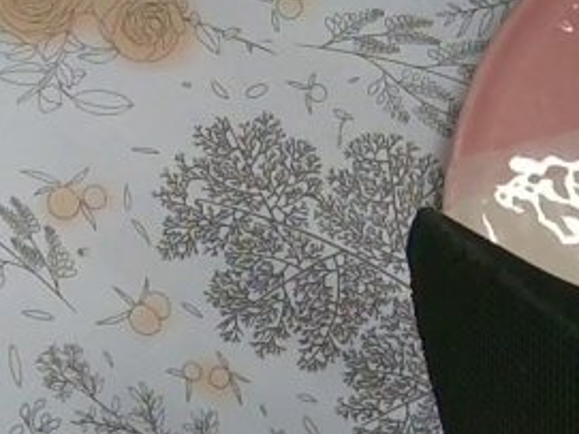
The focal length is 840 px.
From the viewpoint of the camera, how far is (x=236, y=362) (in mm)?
277

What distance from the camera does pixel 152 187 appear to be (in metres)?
0.277

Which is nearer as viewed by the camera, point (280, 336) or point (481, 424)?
point (481, 424)

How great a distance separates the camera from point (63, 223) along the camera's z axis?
27.8 centimetres

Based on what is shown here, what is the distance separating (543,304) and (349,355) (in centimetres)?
17.5

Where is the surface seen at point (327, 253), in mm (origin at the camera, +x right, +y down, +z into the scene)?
(12, 11, 275)

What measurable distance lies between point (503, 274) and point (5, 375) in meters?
0.211

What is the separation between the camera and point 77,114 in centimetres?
27.8

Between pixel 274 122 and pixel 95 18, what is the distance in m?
0.072

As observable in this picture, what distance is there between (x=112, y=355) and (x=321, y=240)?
78 millimetres

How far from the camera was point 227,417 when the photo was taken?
0.277 m

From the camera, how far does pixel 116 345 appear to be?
0.278 meters

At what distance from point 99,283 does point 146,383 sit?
0.036 metres

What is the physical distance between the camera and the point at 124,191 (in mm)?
277

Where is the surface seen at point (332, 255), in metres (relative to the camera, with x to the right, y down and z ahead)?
(0.013, 0.012, 0.275)

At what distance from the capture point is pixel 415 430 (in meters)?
0.274

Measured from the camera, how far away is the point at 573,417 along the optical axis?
0.310 feet

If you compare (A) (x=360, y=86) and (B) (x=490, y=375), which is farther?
(A) (x=360, y=86)

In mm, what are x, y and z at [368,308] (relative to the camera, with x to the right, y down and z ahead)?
(24, 28, 275)

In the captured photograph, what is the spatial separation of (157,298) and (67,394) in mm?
44
